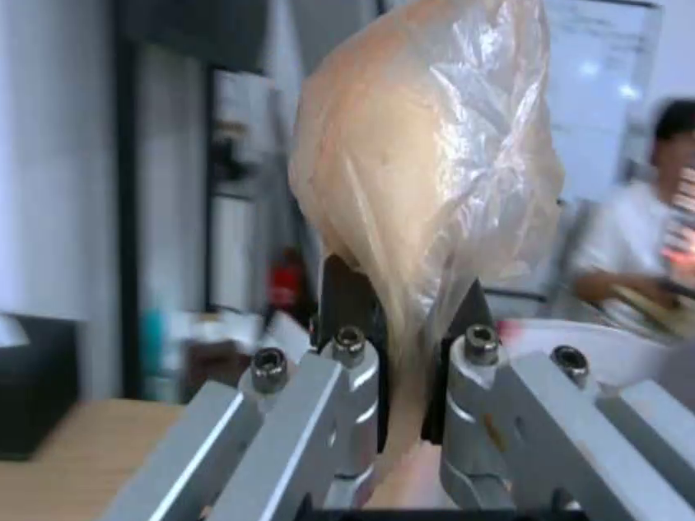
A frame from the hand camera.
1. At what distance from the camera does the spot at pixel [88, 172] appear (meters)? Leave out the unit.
0.71
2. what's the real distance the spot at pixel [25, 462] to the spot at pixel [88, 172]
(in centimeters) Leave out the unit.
38
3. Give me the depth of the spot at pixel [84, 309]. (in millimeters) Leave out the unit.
747
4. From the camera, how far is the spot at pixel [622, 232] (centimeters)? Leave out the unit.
164
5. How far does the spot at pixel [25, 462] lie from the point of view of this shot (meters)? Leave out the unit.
0.50
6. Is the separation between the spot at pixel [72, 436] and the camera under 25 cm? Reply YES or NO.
NO
